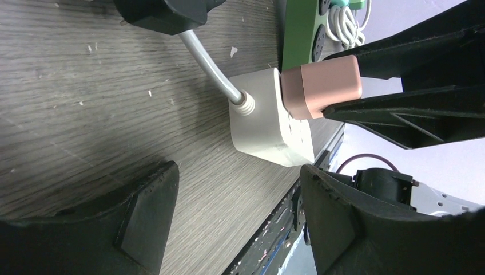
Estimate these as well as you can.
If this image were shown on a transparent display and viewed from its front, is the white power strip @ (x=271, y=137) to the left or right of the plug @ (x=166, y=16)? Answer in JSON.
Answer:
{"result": "right"}
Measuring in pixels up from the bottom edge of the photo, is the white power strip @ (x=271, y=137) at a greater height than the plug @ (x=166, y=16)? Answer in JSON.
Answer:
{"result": "no"}
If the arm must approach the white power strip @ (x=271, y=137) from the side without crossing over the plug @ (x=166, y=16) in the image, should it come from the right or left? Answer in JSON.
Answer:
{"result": "right"}
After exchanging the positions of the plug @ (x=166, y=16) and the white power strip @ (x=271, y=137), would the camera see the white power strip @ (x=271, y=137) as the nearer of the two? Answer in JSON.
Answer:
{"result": "yes"}
